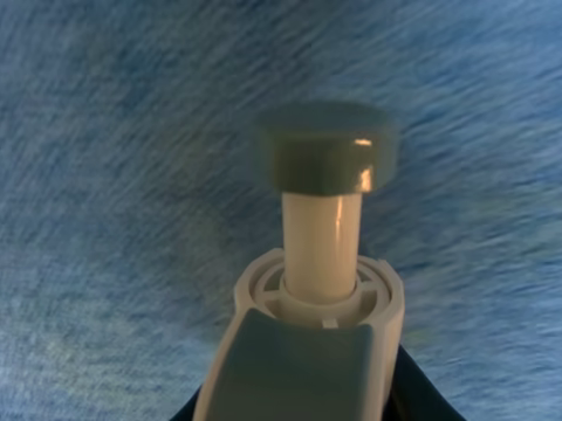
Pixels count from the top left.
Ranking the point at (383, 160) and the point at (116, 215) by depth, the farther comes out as the point at (116, 215).
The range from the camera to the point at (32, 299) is 5.0 inches.
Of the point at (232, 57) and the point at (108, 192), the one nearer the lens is the point at (232, 57).
